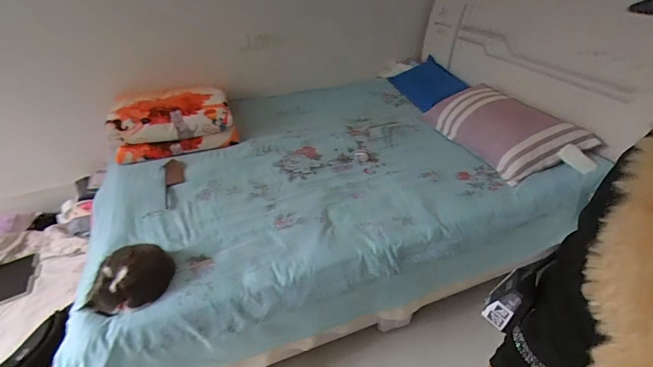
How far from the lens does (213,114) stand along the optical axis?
5.505 feet

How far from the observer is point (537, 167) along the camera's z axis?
1.389 metres

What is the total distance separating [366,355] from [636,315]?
1.331m

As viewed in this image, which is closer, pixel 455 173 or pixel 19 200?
pixel 455 173

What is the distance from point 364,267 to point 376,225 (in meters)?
0.170

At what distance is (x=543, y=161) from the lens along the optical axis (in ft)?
4.548

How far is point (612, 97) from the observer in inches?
52.95

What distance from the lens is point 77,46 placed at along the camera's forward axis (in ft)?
5.008

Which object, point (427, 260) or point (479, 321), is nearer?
point (427, 260)

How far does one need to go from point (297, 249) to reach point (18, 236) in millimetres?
1592

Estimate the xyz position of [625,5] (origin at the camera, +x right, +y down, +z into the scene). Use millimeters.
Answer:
(1086, -646, 1269)

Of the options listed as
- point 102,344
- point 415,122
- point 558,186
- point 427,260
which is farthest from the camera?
point 415,122

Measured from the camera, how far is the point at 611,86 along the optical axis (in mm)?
1345

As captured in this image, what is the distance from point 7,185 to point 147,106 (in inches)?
38.01

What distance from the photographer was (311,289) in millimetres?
1089

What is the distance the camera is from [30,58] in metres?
1.539

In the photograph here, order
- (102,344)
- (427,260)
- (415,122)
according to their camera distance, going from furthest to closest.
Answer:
(415,122) > (427,260) > (102,344)

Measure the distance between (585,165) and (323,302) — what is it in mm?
1135

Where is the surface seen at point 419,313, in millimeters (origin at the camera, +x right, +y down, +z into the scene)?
(374, 524, 1408)

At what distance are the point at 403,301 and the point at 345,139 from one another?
0.809 m

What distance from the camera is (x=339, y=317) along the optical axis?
119.6 cm

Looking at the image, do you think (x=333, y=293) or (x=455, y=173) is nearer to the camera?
(x=333, y=293)

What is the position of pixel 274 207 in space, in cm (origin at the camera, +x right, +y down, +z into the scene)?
(-19.9, 9.4, 135.2)
